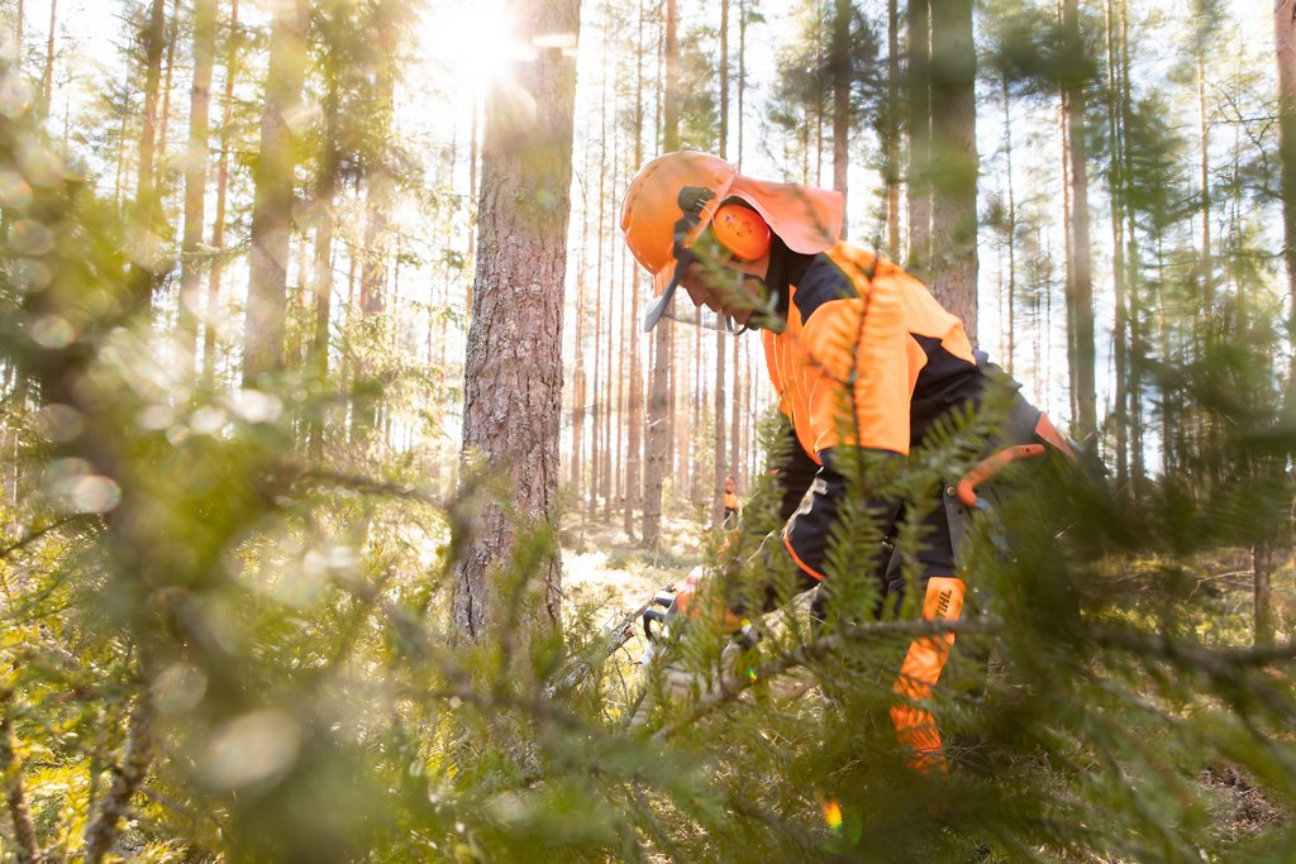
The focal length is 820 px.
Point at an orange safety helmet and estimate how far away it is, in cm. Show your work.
Location: (706, 201)
Edges: (622, 224), (842, 209)
Apparent size = √((842 - 622)² + (224 - 209)²) = 221 px
Real size ≈ 42.9 cm
Distance = focal length × real size / apparent size = 820 × 42.9 / 221 = 159.2 cm
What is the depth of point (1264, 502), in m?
0.74
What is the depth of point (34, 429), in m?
0.80
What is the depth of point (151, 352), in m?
0.80
